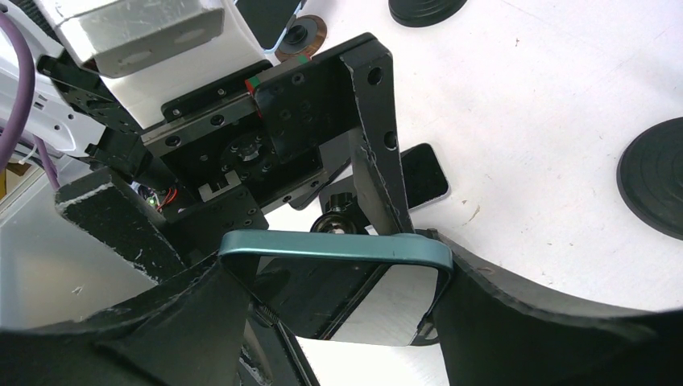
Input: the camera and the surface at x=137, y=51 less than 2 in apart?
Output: no
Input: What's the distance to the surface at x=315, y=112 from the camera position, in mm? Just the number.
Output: 165
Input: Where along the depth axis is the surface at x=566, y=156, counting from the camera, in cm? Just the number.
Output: 34.3
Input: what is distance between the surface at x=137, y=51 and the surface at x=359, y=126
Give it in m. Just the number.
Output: 0.091
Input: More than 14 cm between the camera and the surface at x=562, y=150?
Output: yes
